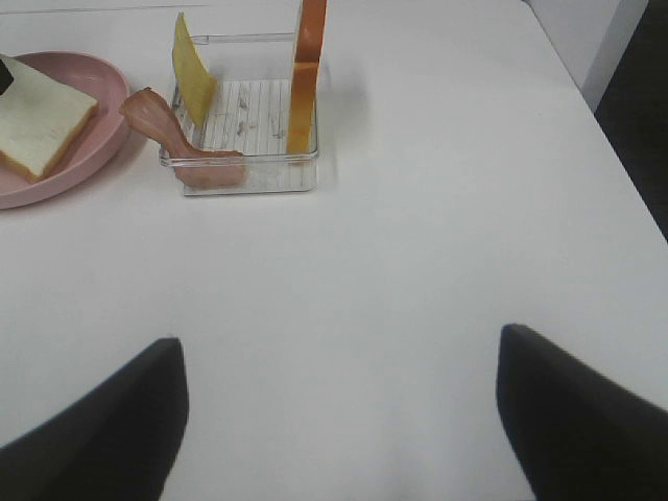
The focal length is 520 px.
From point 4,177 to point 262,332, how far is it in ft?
0.931

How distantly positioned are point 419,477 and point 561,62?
0.475 metres

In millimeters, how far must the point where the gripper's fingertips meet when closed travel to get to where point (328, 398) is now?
241

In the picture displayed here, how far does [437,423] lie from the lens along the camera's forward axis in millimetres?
337

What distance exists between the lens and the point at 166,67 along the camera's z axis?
0.584m

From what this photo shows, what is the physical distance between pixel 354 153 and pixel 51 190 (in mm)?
266

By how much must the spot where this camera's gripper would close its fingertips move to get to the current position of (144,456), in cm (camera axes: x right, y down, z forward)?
(-3.5, 1.0, -2.5)

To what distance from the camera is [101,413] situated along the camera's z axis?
8.5 centimetres

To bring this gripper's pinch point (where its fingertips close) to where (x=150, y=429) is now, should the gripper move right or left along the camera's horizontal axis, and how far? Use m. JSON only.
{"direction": "left", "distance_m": 0.034}

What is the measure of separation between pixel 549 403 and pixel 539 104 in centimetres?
50.2

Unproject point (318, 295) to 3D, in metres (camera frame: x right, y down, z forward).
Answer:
(-0.012, 0.049, 0.397)

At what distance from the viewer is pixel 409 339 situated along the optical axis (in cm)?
37.4

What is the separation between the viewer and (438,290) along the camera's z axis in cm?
40.0

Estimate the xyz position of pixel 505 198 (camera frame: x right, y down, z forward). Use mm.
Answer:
(150, -29, 459)

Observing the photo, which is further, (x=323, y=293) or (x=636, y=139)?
(x=636, y=139)

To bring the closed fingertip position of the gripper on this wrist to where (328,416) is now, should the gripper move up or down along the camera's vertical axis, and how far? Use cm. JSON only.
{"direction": "down", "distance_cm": 8.9}

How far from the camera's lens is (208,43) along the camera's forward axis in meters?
0.540

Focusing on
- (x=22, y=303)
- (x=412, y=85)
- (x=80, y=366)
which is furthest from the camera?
(x=412, y=85)

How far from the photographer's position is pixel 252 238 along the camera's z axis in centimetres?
43.3

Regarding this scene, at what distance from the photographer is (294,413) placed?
34.2cm

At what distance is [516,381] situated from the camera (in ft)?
0.360

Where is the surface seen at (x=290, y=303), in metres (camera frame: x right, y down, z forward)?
(-0.033, 0.054, 0.394)

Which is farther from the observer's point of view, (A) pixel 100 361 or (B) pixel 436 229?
(B) pixel 436 229

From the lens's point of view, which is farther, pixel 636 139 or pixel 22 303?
pixel 636 139

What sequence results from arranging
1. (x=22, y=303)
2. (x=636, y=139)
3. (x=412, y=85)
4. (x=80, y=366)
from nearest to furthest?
1. (x=80, y=366)
2. (x=22, y=303)
3. (x=412, y=85)
4. (x=636, y=139)

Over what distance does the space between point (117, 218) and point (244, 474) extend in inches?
9.53

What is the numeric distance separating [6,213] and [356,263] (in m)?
0.303
